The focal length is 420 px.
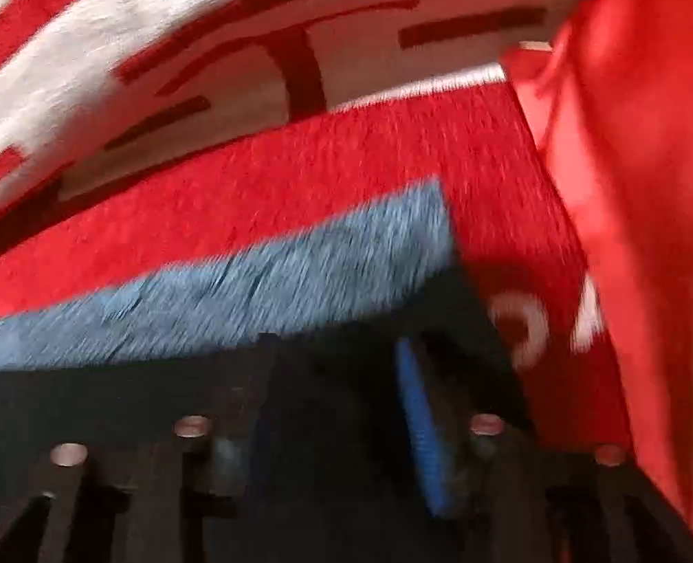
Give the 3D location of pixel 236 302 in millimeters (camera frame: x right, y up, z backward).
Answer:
(-46, -9, -171)

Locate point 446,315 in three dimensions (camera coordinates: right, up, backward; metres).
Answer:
(0.036, -0.012, -0.149)

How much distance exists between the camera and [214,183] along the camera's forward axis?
188 mm

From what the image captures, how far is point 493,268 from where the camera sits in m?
0.16

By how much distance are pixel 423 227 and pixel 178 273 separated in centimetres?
11.0

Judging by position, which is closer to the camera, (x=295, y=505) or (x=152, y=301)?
(x=295, y=505)

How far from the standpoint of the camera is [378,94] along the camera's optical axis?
0.20m

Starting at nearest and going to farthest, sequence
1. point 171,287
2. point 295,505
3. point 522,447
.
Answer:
point 522,447, point 295,505, point 171,287

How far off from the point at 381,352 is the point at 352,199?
65 mm

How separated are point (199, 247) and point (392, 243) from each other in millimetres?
88

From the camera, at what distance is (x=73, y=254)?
204 mm

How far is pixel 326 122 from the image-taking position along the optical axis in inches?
7.14

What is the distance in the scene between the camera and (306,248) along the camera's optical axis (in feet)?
0.56

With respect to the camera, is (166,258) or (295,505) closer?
(295,505)

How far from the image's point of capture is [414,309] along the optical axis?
153 millimetres

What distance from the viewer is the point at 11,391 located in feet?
0.58

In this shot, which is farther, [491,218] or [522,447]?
[491,218]

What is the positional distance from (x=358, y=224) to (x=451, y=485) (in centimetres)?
11.9

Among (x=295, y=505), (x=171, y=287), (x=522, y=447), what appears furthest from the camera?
(x=171, y=287)

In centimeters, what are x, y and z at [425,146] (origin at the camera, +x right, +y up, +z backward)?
(3.4, 5.7, -17.0)

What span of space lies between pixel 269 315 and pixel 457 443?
10.6 centimetres

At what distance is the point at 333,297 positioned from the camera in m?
0.16

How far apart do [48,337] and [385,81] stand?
0.22m
